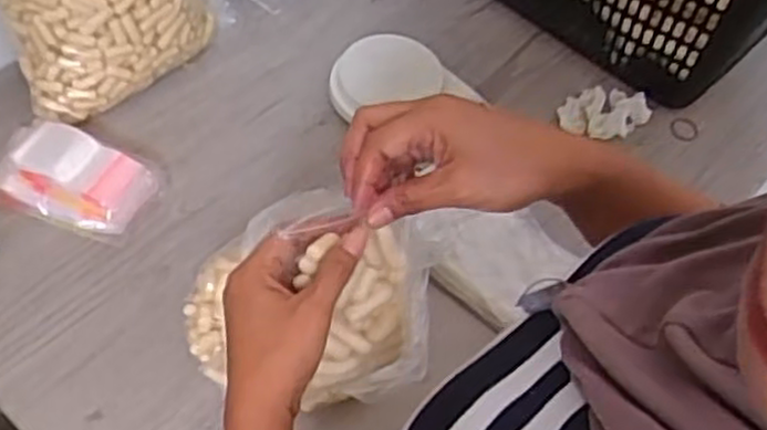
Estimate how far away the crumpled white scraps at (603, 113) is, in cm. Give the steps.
Edge pixels: (559, 106), (648, 121)
Physical size: about 9.9 cm
Size in the image = sqrt((648 - 559)^2 + (121 - 106)^2) = 90 px
Focal length: about 820 px
Distance = focal length * physical size / size in the image = 820 * 9.9 / 90 = 90.2 cm
